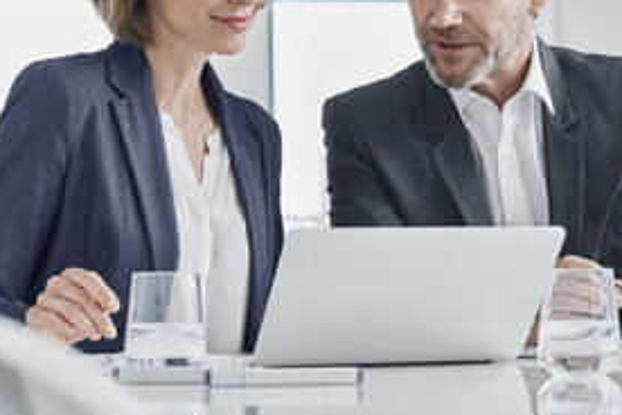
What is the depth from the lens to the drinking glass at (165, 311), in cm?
180.5
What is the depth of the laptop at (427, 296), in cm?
190.6
